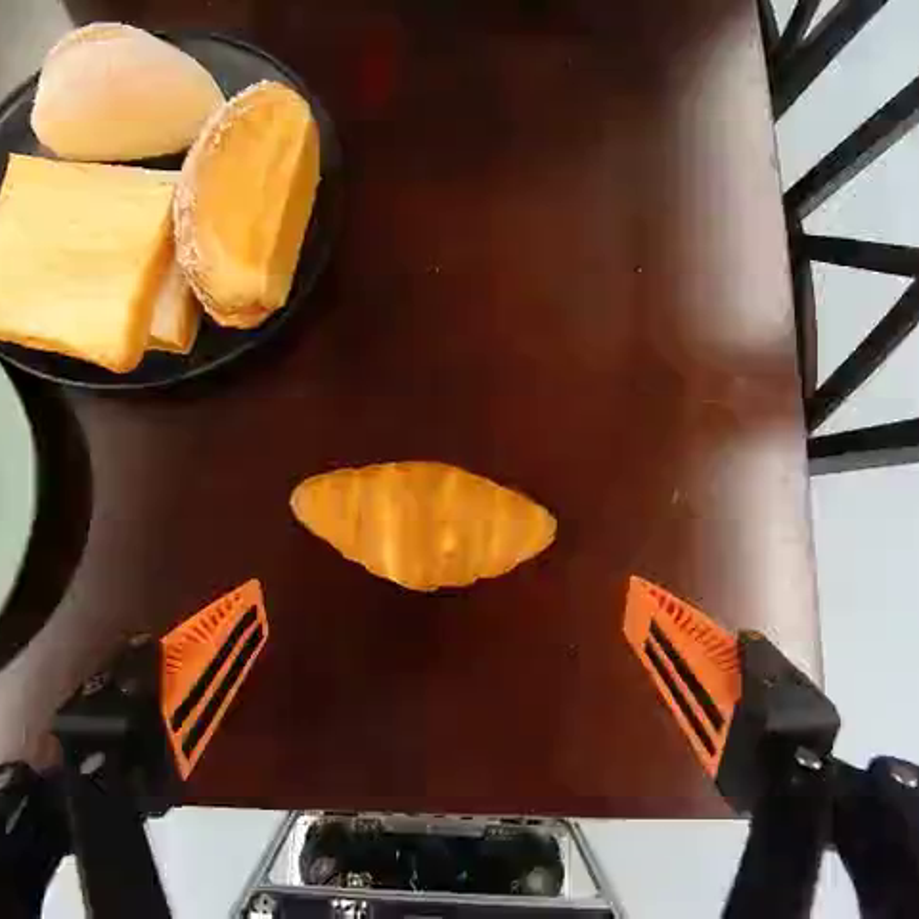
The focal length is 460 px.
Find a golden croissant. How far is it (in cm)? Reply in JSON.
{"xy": [424, 525], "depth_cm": 22.7}
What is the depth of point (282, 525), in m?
0.271
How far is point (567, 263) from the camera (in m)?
0.294
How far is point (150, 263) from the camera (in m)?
0.253
